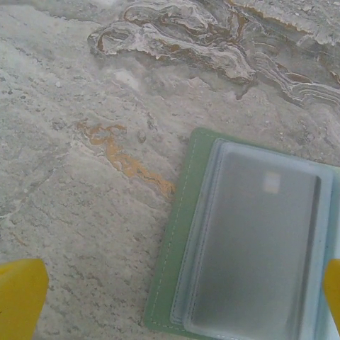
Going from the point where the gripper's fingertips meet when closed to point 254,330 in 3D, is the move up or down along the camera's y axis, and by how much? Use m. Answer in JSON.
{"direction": "down", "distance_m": 0.042}

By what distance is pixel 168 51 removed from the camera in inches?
6.83

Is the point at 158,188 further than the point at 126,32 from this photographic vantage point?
No

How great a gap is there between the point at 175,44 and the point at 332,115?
0.107 meters

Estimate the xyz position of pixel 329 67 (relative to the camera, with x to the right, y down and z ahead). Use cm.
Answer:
(10.3, -6.6, 17.4)

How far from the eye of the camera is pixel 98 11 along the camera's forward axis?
17.9 centimetres

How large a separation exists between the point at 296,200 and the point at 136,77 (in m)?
0.117

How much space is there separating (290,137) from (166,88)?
0.080 metres

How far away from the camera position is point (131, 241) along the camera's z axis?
0.146 meters

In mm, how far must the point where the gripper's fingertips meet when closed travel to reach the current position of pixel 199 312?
59

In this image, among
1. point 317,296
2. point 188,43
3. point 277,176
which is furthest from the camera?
point 188,43

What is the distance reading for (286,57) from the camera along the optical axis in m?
0.175

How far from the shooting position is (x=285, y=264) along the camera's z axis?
141 mm

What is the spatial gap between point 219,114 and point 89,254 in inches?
4.17

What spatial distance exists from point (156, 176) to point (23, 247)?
7.7cm

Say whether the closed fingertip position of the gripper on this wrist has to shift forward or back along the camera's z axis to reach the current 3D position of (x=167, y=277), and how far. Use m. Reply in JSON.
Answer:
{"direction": "forward", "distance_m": 0.049}

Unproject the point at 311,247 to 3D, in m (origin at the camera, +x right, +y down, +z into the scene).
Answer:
(0.075, 0.041, 0.143)

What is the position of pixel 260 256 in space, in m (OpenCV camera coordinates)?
(0.047, 0.045, 0.142)

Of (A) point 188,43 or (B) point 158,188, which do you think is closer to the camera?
(B) point 158,188

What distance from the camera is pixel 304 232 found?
5.71 inches

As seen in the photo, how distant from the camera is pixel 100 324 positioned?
136mm

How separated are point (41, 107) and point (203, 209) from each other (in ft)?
0.357

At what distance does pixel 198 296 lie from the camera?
14.0 cm

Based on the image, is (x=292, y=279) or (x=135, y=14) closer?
(x=292, y=279)

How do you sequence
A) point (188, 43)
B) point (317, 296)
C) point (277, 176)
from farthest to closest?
point (188, 43) → point (277, 176) → point (317, 296)

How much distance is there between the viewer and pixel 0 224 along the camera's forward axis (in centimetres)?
14.6

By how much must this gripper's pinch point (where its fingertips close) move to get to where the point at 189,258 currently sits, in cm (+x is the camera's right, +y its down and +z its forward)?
(0.5, 1.1, 5.2)
